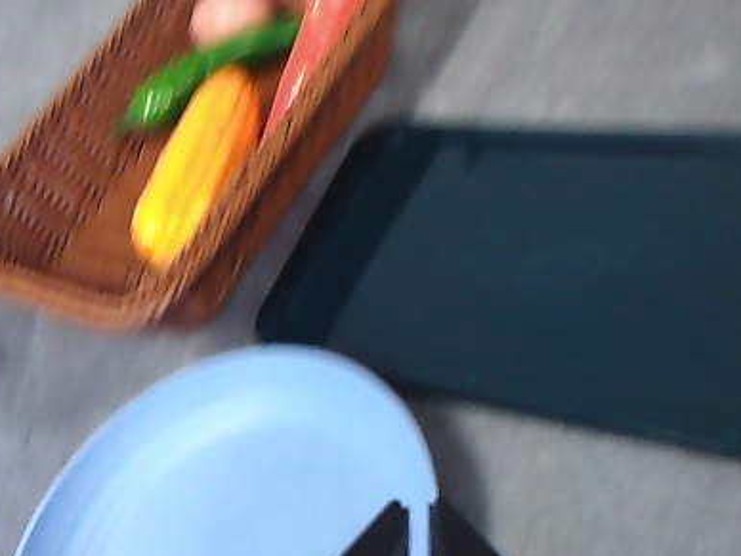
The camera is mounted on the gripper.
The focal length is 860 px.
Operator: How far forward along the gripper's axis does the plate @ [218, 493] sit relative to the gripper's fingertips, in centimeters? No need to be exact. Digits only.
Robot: 23
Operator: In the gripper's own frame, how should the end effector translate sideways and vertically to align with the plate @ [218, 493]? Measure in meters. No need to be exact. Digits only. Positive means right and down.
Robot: (-0.09, 0.15)
